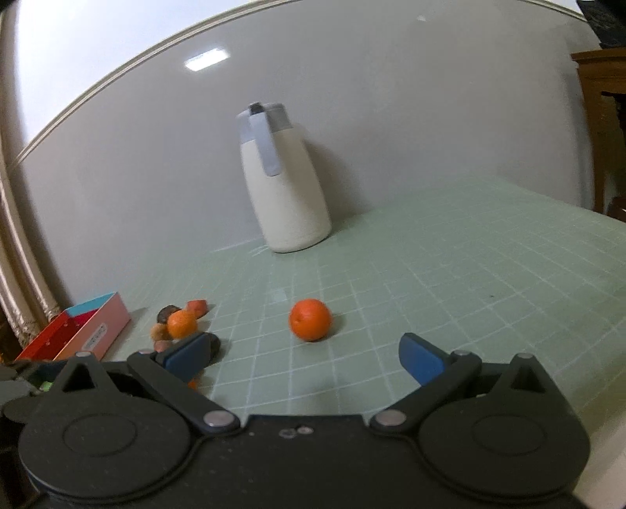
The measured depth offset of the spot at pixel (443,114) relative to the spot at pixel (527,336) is thirty-six centimetres.
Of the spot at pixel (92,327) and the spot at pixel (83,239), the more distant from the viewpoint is the spot at pixel (83,239).
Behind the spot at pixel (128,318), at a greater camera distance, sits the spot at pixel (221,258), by eighteen centimetres.
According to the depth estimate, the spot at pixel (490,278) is twenty-five centimetres from the camera.
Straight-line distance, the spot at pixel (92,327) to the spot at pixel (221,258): thirty-three centimetres.
